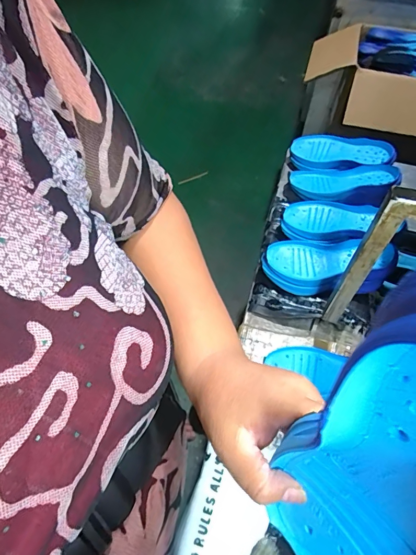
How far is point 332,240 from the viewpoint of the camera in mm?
756

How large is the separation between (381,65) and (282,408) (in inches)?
52.78

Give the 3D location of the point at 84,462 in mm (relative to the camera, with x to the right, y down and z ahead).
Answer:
(-66, 99, 199)

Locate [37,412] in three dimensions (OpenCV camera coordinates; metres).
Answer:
(-0.081, 0.064, 0.178)

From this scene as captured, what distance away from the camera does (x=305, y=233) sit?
776 millimetres

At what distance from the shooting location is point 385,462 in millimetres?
155

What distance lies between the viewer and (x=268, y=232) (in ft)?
2.693

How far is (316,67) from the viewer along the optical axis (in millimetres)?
1286

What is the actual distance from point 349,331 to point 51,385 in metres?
0.607

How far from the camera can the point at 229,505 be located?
1.728 feet

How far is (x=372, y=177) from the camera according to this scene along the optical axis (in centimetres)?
84.5

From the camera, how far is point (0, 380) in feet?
0.545

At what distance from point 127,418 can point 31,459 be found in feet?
0.179

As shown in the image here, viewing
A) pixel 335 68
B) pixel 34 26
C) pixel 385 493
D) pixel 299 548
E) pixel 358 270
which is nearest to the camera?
pixel 385 493

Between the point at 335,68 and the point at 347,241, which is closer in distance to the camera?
the point at 347,241

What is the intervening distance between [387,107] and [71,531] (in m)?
1.333

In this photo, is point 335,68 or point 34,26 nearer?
point 34,26

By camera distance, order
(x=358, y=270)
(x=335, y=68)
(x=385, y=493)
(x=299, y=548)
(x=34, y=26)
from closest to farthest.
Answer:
(x=385, y=493) → (x=34, y=26) → (x=299, y=548) → (x=358, y=270) → (x=335, y=68)

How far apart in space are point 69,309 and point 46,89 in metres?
0.117

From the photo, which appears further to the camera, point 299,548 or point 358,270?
point 358,270

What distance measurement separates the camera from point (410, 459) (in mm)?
140

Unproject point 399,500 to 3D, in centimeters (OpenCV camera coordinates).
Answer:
(8.3, 9.6, 16.1)

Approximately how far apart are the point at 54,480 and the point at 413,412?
0.169 m
